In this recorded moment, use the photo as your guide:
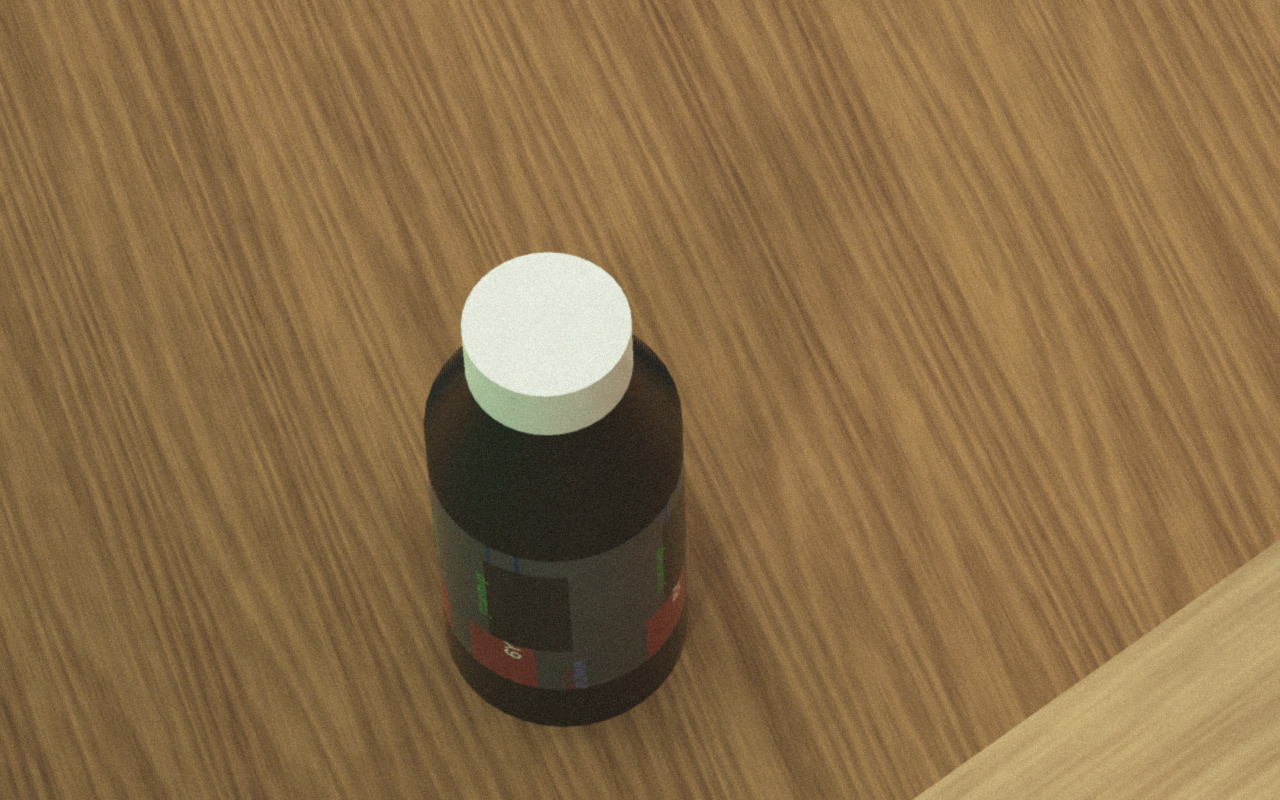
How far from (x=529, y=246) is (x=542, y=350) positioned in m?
0.14

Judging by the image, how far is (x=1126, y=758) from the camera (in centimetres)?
57.1

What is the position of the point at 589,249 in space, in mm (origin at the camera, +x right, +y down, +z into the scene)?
(-10, -30, 1034)

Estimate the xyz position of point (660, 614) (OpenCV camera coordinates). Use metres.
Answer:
(0.004, 0.040, 0.958)

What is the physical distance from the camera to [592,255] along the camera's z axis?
1033 millimetres

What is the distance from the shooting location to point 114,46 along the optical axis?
1063 millimetres

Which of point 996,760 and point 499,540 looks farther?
point 499,540

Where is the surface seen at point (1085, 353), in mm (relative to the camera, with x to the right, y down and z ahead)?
(89, -9, 1019)

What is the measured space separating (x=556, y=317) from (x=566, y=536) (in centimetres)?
4.2

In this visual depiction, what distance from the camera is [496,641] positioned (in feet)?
3.13

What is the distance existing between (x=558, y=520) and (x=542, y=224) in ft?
0.45

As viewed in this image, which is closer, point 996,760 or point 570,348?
point 996,760

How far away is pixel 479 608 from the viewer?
94.8 cm

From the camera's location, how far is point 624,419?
0.91 meters

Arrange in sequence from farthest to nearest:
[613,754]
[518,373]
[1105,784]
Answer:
[613,754]
[518,373]
[1105,784]

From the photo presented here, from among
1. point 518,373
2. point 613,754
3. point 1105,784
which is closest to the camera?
point 1105,784

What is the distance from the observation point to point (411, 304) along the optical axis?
40.48 inches

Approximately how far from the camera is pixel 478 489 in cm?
91.4

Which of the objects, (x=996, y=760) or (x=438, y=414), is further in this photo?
(x=438, y=414)

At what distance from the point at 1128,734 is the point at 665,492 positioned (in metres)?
0.36

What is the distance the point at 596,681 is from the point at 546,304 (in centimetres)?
9.4

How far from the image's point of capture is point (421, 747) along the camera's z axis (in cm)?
97.5

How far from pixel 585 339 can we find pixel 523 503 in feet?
0.11
